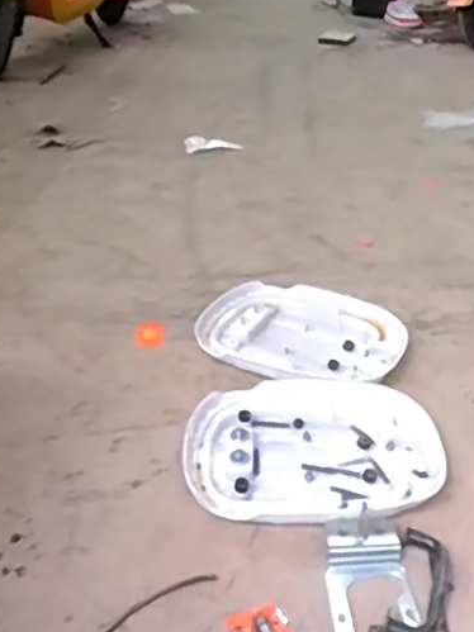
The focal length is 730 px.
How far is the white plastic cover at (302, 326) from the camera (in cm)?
130.2
